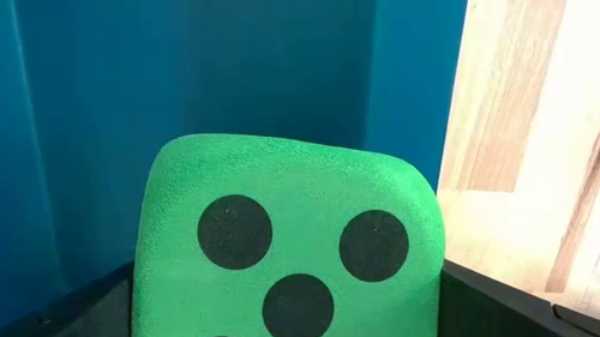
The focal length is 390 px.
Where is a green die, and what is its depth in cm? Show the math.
Pixel: (289, 246)
Edges: (135, 279), (437, 297)
Size in the image = √((437 - 135)² + (297 - 279)²) = 303 px
Physical size ≈ 7.3 cm
Depth = focal length · physical size / size in the image = 390 · 7.3 / 303 = 9.4 cm
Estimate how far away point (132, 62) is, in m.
0.188
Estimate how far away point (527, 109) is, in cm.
18.9
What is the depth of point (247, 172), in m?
0.089
